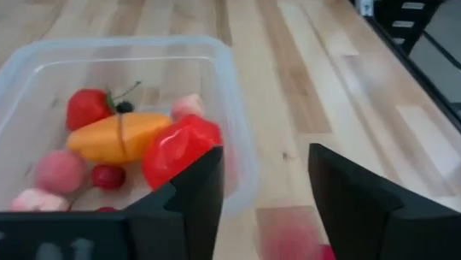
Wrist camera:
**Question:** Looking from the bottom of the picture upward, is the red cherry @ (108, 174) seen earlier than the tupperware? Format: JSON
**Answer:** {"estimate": "yes"}

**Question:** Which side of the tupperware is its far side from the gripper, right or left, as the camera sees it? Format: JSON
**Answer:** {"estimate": "left"}

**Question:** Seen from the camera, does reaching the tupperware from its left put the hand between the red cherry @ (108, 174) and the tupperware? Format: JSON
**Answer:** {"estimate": "yes"}

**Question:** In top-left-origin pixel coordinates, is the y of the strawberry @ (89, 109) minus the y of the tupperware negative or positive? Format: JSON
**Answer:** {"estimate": "positive"}

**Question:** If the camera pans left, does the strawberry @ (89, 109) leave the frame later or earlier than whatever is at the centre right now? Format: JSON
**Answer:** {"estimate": "later"}

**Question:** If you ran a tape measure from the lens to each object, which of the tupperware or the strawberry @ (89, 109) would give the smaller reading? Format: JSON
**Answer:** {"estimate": "the strawberry"}

